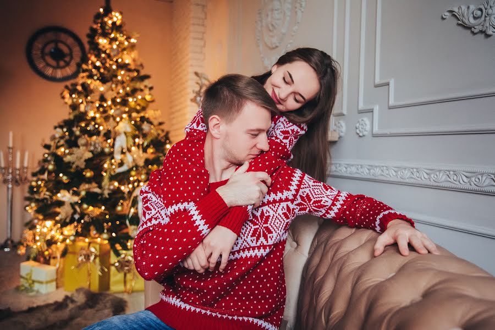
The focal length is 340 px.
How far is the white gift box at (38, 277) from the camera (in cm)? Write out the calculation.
Edges: (19, 277), (56, 277)
Actual size ≈ 32.3 cm
Size in pixels = 56 − 19 = 37 px
Depth = focal length × actual size / size in pixels = 340 × 32.3 / 37 = 296.8 cm
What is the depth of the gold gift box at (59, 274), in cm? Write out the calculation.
Edges: (59, 257), (58, 288)
Actual size ≈ 28.5 cm
Size in pixels = √((59 − 58)² + (288 − 257)²) = 31 px
Depth = focal length × actual size / size in pixels = 340 × 28.5 / 31 = 312.6 cm
